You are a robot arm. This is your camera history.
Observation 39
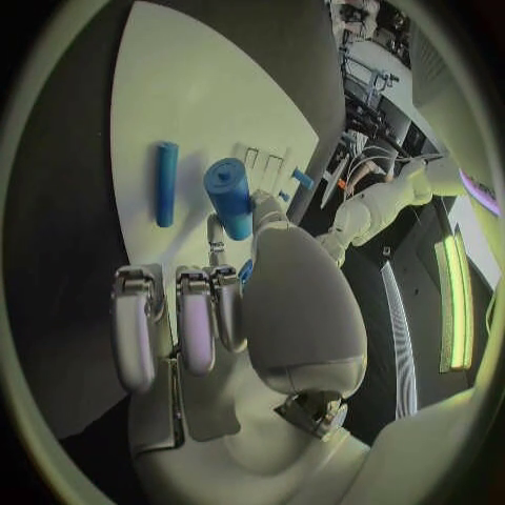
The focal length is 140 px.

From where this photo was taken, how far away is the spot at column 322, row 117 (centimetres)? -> 24.1 cm
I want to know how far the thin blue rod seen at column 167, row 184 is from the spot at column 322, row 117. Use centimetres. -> 34.4 cm
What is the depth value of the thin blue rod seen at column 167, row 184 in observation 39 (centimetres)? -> 8.4 cm
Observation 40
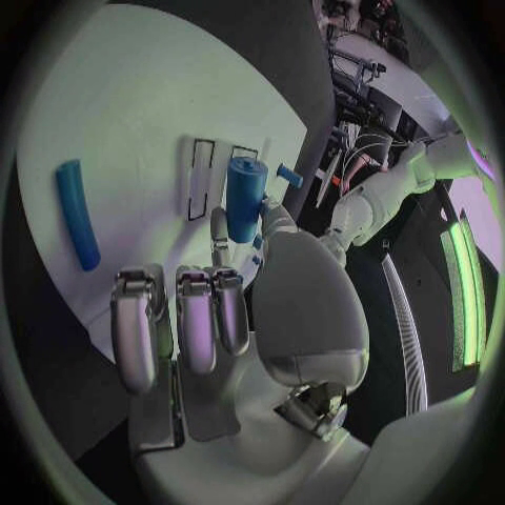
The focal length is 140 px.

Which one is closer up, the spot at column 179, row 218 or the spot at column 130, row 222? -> The spot at column 130, row 222
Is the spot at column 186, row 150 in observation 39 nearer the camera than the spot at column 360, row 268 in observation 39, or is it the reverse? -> The spot at column 186, row 150 in observation 39
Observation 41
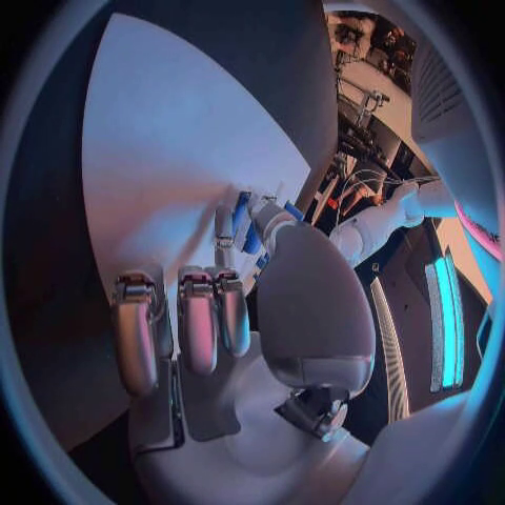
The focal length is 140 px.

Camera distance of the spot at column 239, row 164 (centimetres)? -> 12.5 cm
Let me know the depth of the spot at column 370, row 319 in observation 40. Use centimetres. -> 108.1 cm
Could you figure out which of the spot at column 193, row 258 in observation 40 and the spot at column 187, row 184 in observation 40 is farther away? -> The spot at column 193, row 258 in observation 40
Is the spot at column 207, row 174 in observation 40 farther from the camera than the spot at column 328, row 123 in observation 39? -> No
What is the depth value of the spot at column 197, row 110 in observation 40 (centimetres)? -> 8.2 cm
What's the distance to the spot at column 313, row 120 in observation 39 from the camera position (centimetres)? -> 21.9 cm
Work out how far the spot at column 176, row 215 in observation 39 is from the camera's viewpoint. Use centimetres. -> 12.3 cm
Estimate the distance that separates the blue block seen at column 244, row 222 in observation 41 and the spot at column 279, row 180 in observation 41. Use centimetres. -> 9.6 cm
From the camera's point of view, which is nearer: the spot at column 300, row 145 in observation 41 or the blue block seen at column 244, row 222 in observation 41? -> The blue block seen at column 244, row 222 in observation 41
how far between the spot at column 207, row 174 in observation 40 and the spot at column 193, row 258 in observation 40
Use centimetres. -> 8.6 cm
